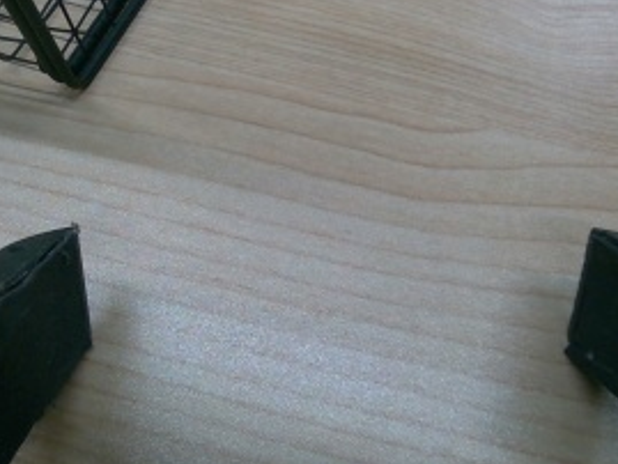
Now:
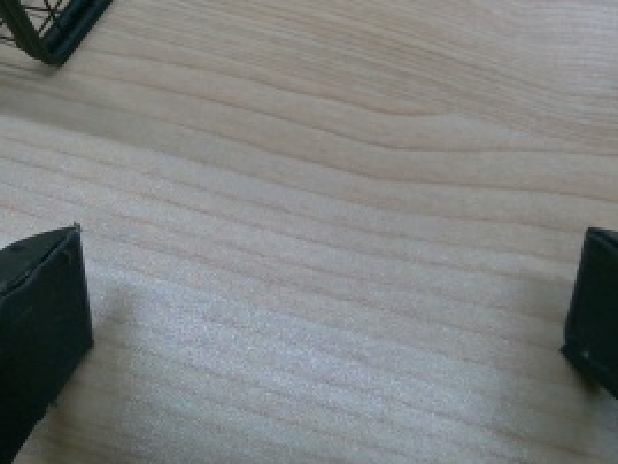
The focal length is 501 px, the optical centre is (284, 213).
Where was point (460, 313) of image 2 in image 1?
[515, 339]
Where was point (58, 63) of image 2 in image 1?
[82, 86]
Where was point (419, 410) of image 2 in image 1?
[481, 442]
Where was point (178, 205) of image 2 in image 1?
[217, 233]
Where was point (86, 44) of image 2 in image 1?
[110, 66]
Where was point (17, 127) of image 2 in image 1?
[44, 155]
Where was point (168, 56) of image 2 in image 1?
[196, 76]
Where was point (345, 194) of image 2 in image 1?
[389, 216]
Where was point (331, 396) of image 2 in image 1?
[390, 430]
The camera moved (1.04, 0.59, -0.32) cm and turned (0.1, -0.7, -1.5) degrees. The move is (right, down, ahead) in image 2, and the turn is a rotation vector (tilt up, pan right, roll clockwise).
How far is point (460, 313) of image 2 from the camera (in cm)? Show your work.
In image 1: (515, 339)
Lens distortion: small
With the camera's turn undone = (515, 339) rotated by (-0.1, 0.7, 1.5) degrees = (519, 347)
Parallax in x = 519 - 460 = 59 px
Pixels from centre = 519 - 284 = 235 px
Depth = (focal length * move right - pixels from centre * move ahead) / parallax = (501 * 1.04 - 235 * (-0.32)) / 59 = (521.04 - (-75.2)) / 59 = 596.24 / 59 = 10.1 cm
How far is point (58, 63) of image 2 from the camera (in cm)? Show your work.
In image 1: (82, 86)
Lens distortion: small
With the camera's turn undone = (82, 86) rotated by (-0.1, 0.7, 1.5) degrees = (93, 82)
Parallax in x = 93 - 58 = 35 px
Pixels from centre = 93 - 284 = -191 px
Depth = (focal length * move right - pixels from centre * move ahead) / parallax = (501 * 1.04 - (-191) * (-0.32)) / 35 = (521.04 - 61.12) / 35 = 459.92 / 35 = 13.1 cm
